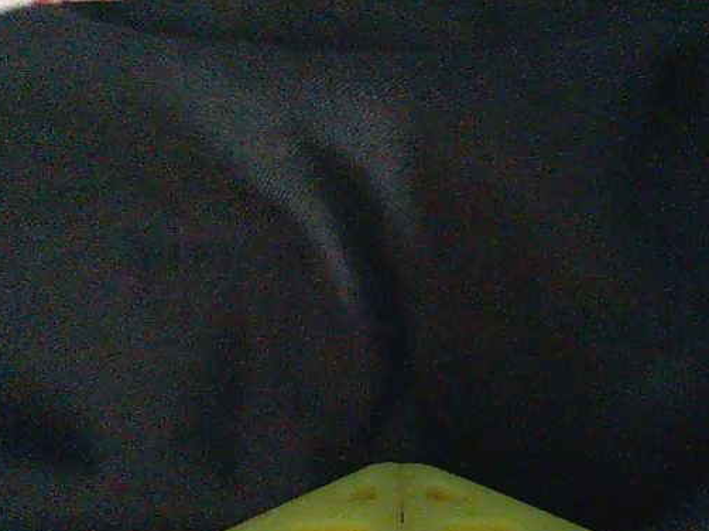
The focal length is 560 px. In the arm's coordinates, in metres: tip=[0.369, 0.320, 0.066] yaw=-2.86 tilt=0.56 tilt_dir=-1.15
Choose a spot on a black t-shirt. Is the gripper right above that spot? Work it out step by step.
Black t-shirt: pixel (492, 147)
Where the gripper would land: (410, 468)
Gap right in the picture ≈ 0.017 m
Gap up in the picture ≈ 0.062 m
Picture right, in the arm's axes = (cos(yaw), sin(yaw)) = (cos(-2.86), sin(-2.86)) = (-0.961, -0.278)
Picture up, in the arm's axes = (-sin(yaw), cos(yaw)) = (0.278, -0.961)
Move = gap right · picture right + gap up · picture up = 0.017 · (-0.961, -0.278) + 0.062 · (0.278, -0.961) = (0.001, -0.064) m
Target = tip + move = (0.369, 0.320) + (0.001, -0.064) = (0.370, 0.256) m
Length of the move = √(0.001² + (-0.064)²) = 0.064 m
Lined up (within 0.02 m)? 0.064 ≥ 0.02, so no
